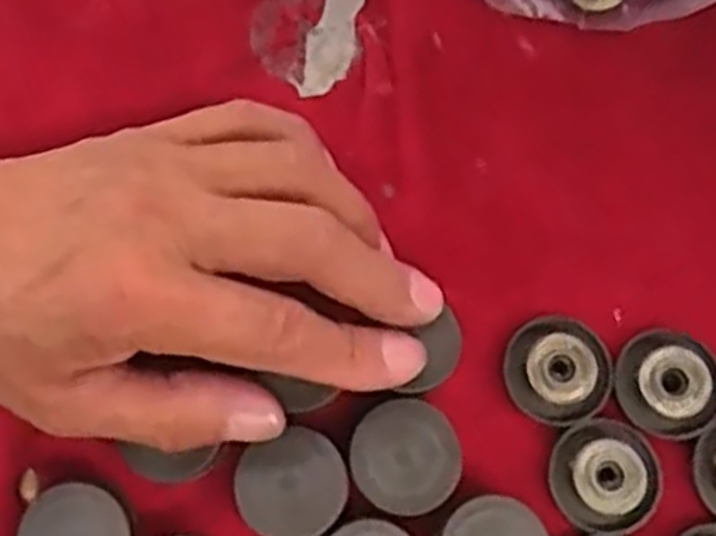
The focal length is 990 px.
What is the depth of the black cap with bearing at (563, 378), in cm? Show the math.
Opposite edges: (556, 316), (556, 427)
Real span ≈ 3.5 cm
Span in pixels = 427 - 316 = 111 px
Distance from the camera = focal length × real span / span in pixels = 990 × 3.5 / 111 = 31.2 cm
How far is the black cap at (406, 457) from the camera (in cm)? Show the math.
Opposite edges: (403, 397), (403, 519)
Real span ≈ 3.7 cm
Span in pixels = 519 - 397 = 122 px
Distance from the camera = focal length × real span / span in pixels = 990 × 3.7 / 122 = 30.0 cm
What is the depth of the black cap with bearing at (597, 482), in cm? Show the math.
Opposite edges: (604, 418), (604, 532)
Real span ≈ 3.4 cm
Span in pixels = 532 - 418 = 114 px
Distance from the camera = focal length × real span / span in pixels = 990 × 3.4 / 114 = 29.5 cm
